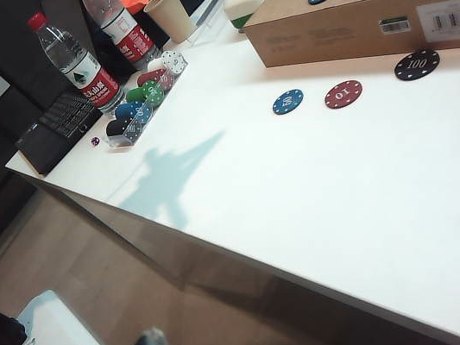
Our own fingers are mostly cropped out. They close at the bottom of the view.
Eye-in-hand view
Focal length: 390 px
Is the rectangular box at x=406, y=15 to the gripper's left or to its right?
right
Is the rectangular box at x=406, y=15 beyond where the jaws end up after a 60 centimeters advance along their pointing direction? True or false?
false
